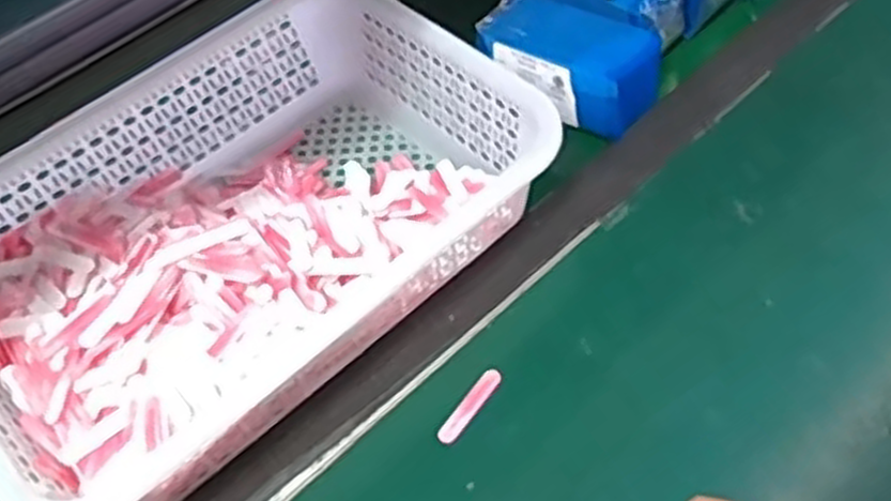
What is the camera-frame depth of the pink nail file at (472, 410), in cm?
49.4
